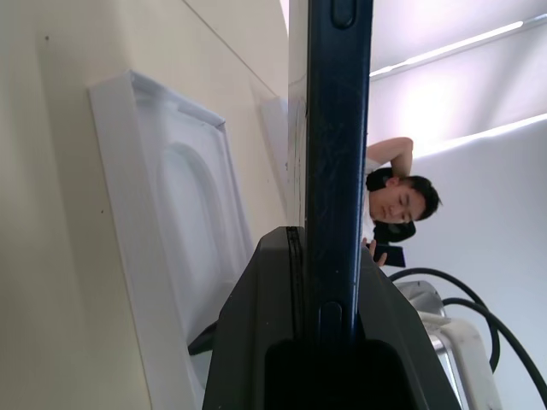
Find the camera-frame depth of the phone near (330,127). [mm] 57mm.
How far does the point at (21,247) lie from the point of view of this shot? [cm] I'd say 10.7cm.
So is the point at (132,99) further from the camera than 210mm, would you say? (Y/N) N
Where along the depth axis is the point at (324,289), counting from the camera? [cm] Roughly 5.9cm.
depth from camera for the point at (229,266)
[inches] I'd say 8.8in.
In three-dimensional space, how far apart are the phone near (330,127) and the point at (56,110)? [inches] ~4.7in
